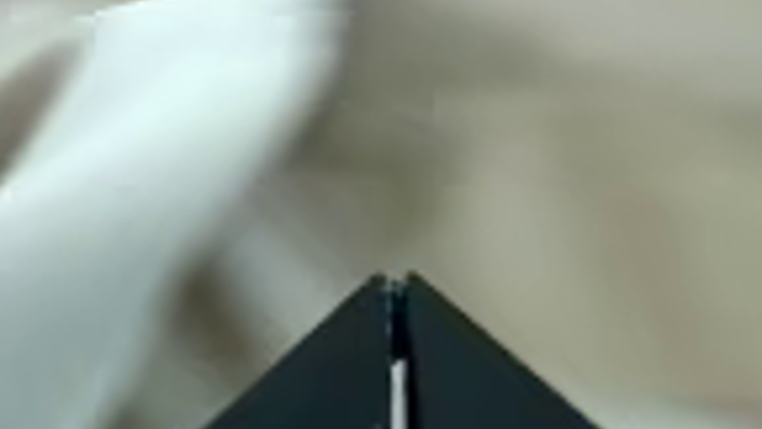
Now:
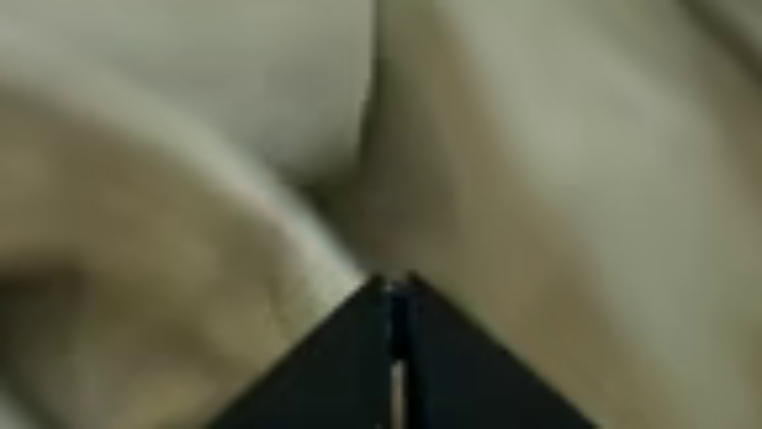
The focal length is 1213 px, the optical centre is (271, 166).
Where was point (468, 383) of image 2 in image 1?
on the gripper
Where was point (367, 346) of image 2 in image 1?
on the gripper
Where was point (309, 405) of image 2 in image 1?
on the gripper
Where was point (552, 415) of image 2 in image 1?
on the gripper
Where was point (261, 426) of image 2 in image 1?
on the gripper
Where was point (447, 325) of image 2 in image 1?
on the gripper
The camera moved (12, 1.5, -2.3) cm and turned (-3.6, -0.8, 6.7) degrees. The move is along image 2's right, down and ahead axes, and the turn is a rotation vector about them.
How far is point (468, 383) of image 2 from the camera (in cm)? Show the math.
Match in image 1: it moves with the camera, so can't triangulate
Depth ≈ 12.9 cm
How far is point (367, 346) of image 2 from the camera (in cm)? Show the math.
Match in image 1: it moves with the camera, so can't triangulate
Depth ≈ 13.9 cm
